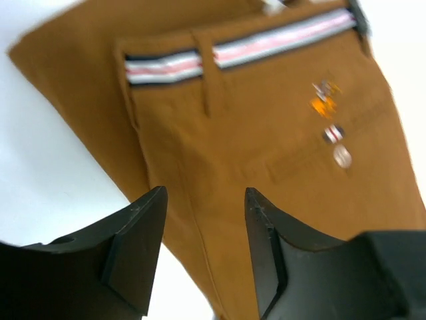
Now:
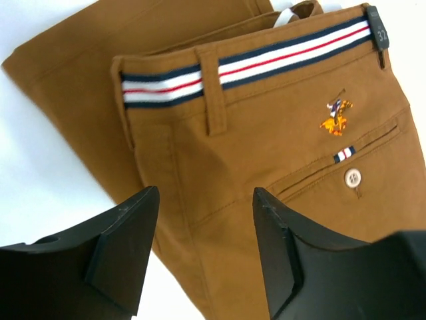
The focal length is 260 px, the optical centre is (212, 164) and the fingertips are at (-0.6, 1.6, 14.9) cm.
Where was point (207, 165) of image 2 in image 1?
[206, 143]
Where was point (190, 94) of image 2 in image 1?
[189, 76]
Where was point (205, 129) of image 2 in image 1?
[203, 109]
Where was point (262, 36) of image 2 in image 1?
[255, 23]
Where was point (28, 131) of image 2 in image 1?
[32, 116]
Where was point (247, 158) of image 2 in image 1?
[244, 137]
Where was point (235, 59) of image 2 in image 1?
[231, 44]
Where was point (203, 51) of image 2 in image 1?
[200, 35]
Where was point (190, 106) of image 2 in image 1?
[190, 87]
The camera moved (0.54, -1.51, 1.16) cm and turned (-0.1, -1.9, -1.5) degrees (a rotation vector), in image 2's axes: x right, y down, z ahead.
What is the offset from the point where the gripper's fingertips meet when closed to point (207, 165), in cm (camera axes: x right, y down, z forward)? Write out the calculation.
Match in image 1: (206, 143)
Lens distortion: small
With the camera's turn undone = (206, 143) rotated by (0.1, 1.9, 1.5) degrees = (215, 143)
Parallax in y = 143 − 165 = -22 px
Pixels from centre = 143 − 164 = -21 px
Depth = (focal length × move down − pixels from centre × move ahead) ÷ parallax = (260 × (-1.51) − (-21) × 1.16) ÷ (-22) = (-392.6 − (-24.36)) ÷ (-22) = -368.24 ÷ (-22) = 16.7 cm
Right of the camera = (x − centre x) × depth ÷ focal length = (207 − 212) × 16.7 ÷ 260 = -0.3 cm
Down from the camera = (y − centre y) × depth ÷ focal length = (165 − 164) × 16.7 ÷ 260 = 0.1 cm
Offset = (right, down, depth) − fingertips = (-0.3, 0.1, 16.7) − (-0.6, 1.6, 14.9) = (0.3, -1.5, 1.8) cm
Would the fingertips close on that exact spot? no
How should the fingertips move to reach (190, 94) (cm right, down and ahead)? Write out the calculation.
Match in image 1: (189, 76)
Lens distortion: small
With the camera's turn undone = (189, 76) rotated by (0.1, 1.9, 1.5) degrees = (200, 75)
Parallax in y = 75 − 94 = -19 px
Pixels from centre = 75 − 164 = -89 px
Depth = (focal length × move down − pixels from centre × move ahead) ÷ parallax = (260 × (-1.51) − (-89) × 1.16) ÷ (-19) = (-392.6 − (-103.24)) ÷ (-19) = -289.36 ÷ (-19) = 15.2 cm
Right of the camera = (x − centre x) × depth ÷ focal length = (190 − 212) × 15.2 ÷ 260 = -1.3 cm
Down from the camera = (y − centre y) × depth ÷ focal length = (94 − 164) × 15.2 ÷ 260 = -4.1 cm
Offset = (right, down, depth) − fingertips = (-1.3, -4.1, 15.2) − (-0.6, 1.6, 14.9) = (-0.7, -5.7, 0.3) cm
Would the fingertips close on that exact spot? no
